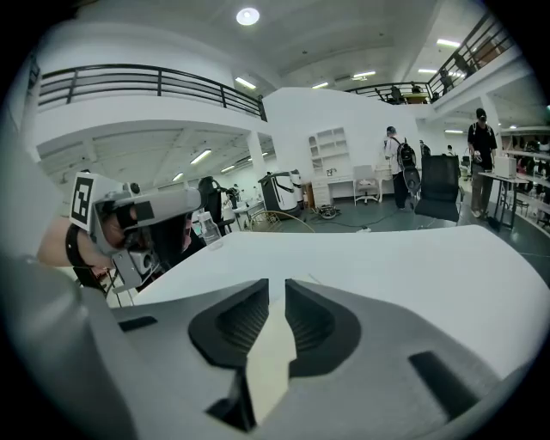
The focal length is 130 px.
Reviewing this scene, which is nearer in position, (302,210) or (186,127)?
(186,127)

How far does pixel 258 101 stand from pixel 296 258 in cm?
493.2

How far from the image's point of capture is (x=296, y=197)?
10.800 feet

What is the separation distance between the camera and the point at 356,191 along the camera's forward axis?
280.6 centimetres

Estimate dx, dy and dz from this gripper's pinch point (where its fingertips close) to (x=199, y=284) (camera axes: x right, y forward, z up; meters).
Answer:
(-0.235, 0.241, -0.164)

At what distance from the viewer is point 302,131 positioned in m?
3.140

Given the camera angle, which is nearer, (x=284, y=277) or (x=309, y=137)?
(x=284, y=277)

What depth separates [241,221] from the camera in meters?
3.400

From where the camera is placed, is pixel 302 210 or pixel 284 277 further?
pixel 302 210

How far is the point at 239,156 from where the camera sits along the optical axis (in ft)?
17.382

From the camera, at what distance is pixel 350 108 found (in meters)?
2.366

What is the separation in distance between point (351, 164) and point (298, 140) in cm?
154.3

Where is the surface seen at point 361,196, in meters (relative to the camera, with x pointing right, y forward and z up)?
(2.119, 2.867, 0.479)

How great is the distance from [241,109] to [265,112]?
808mm

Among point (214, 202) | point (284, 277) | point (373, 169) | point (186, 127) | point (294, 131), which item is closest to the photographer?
point (284, 277)

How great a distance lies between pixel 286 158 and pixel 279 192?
1.436 meters

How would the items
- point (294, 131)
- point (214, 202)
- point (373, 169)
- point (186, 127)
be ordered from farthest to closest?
1. point (294, 131)
2. point (373, 169)
3. point (186, 127)
4. point (214, 202)

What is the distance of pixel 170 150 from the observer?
2.677 m

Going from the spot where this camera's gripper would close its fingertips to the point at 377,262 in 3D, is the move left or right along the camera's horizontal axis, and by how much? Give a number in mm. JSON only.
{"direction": "right", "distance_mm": 263}

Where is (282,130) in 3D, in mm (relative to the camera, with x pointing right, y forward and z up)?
(180, 3391, 2505)

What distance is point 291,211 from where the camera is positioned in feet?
9.659

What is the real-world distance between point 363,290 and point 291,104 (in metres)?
4.292

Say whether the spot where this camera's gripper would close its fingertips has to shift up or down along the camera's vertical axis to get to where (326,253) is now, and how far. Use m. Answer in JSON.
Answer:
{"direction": "down", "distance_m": 0.060}

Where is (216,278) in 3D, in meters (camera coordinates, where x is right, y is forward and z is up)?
(-0.188, 0.367, -0.198)

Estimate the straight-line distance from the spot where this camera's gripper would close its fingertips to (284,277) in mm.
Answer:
243

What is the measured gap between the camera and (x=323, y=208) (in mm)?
2666

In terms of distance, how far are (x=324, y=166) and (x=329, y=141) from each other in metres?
0.648
